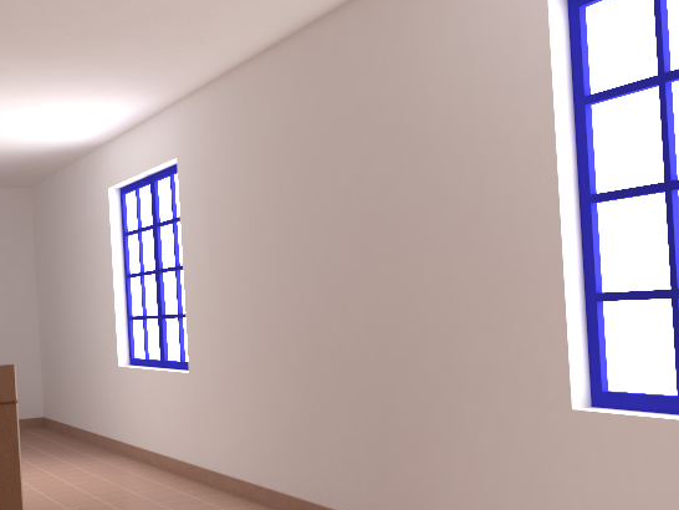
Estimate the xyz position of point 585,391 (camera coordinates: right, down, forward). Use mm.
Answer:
(847, 470, 3790)

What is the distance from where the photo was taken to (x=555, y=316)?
3.83 metres

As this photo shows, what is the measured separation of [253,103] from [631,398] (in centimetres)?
321

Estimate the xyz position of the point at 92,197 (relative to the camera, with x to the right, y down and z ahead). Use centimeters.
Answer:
(-209, -49, 934)

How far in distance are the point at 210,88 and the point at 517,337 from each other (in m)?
3.35

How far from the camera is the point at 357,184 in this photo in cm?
510

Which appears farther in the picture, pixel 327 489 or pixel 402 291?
pixel 327 489

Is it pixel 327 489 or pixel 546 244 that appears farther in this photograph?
pixel 327 489

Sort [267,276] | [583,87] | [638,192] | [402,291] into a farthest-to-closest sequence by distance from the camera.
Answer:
[267,276] → [402,291] → [583,87] → [638,192]

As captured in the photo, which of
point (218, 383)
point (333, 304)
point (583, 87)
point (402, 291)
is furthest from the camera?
point (218, 383)

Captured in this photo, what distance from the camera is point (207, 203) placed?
6881 millimetres

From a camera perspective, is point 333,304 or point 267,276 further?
point 267,276

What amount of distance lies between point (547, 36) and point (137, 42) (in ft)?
8.37

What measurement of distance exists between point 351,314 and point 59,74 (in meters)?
2.35

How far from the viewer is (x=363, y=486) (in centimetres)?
514

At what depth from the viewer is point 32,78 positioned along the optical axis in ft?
20.8

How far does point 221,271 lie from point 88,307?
328 centimetres

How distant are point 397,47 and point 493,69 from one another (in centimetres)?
73

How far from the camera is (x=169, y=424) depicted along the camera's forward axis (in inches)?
303

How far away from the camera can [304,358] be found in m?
5.68

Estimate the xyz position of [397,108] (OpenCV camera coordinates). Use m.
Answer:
(0.25, -0.63, 4.75)

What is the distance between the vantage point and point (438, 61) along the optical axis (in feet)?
14.6

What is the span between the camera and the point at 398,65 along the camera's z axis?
473cm
